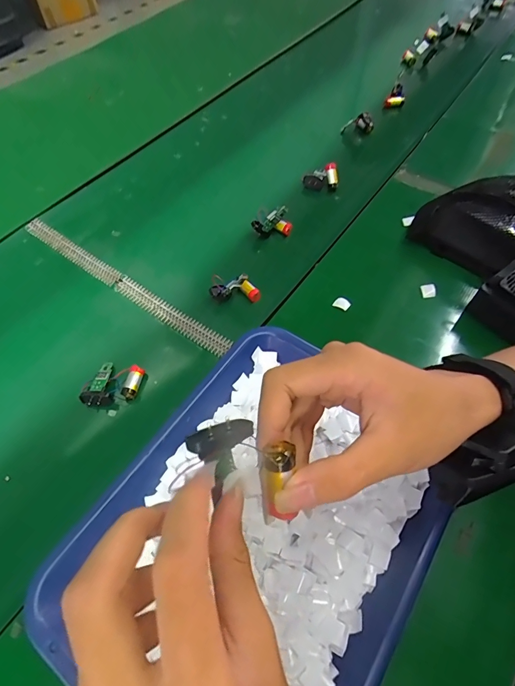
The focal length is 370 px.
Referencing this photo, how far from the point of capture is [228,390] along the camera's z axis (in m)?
0.399

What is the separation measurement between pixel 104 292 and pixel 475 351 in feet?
1.610

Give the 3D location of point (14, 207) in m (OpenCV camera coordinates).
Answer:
(-0.384, -0.214, 0.582)

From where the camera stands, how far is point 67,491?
390 millimetres

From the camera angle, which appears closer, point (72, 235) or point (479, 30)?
point (72, 235)

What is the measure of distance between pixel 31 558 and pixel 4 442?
4.82 inches

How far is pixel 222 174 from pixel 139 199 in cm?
15.2

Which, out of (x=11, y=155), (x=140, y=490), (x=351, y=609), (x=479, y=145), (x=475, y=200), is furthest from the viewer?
(x=479, y=145)

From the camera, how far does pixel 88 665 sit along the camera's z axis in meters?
0.111

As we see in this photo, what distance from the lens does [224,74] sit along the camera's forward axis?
77.9 cm

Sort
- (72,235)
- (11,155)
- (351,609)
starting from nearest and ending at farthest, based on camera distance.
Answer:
(351,609), (72,235), (11,155)

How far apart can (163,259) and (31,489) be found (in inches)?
12.58

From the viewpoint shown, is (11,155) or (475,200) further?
(11,155)

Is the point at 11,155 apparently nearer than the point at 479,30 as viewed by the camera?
Yes

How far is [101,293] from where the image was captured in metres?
0.498

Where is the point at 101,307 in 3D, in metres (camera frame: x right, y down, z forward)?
(-0.207, -0.047, 0.490)

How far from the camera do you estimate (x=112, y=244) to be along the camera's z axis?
1.799 ft

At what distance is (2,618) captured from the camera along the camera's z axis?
321 mm

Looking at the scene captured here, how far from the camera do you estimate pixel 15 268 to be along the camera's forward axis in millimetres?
529

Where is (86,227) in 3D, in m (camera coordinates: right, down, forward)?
(-0.263, -0.178, 0.567)

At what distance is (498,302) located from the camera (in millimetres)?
412

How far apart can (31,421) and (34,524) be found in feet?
0.363

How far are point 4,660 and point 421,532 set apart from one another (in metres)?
0.378
